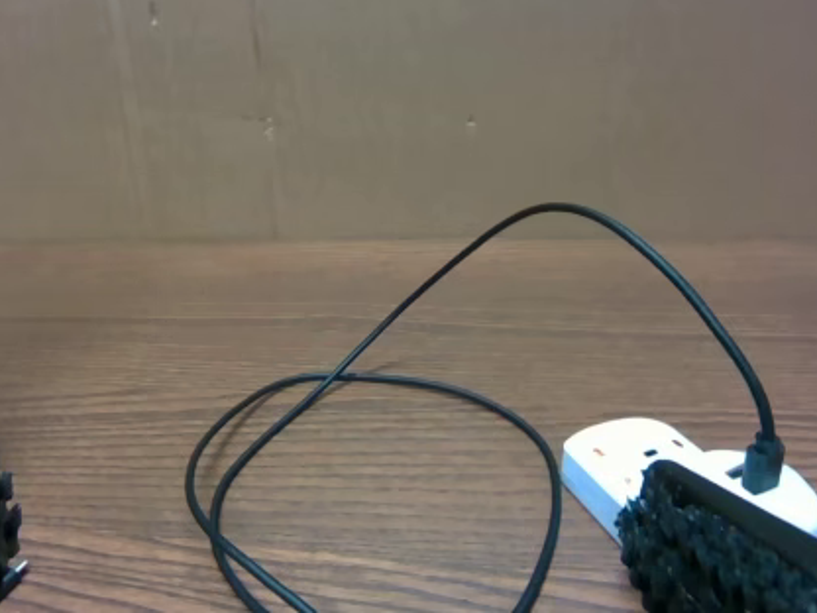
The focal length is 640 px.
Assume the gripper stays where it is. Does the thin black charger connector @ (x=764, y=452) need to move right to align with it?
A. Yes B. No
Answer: B
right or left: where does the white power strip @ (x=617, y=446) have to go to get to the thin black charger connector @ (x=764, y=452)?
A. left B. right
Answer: B
